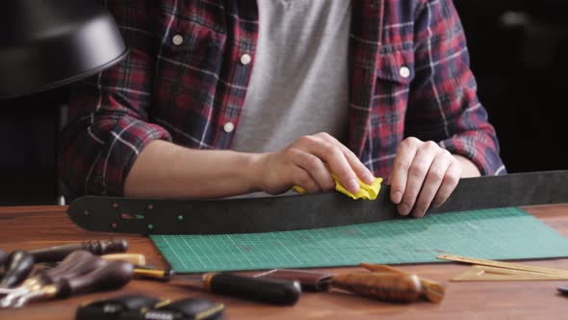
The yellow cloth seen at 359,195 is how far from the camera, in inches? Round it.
61 inches.

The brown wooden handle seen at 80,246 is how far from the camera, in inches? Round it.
54 inches.

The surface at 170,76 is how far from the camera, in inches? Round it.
73 inches.

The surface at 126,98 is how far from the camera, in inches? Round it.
71 inches.

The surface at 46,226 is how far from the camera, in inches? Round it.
60 inches.

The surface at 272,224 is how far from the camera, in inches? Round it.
60 inches.

